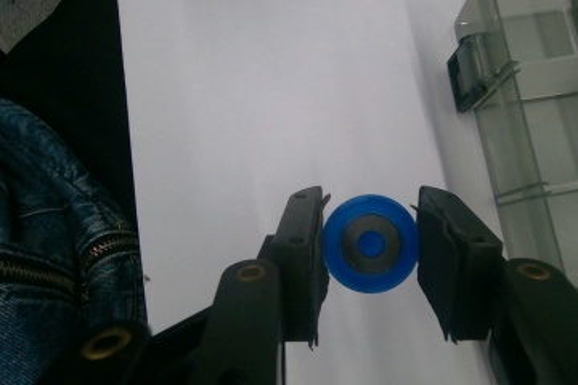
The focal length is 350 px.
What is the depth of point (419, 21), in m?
0.182
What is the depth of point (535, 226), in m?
0.131
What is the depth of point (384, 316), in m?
0.160
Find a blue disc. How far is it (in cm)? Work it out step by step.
Location: (370, 228)
Opposite edges: (371, 194), (371, 292)
Size in pixels = 292 - 194 = 98 px
Real size ≈ 2.5 cm
Depth = focal length × real size / size in pixels = 350 × 2.5 / 98 = 8.9 cm
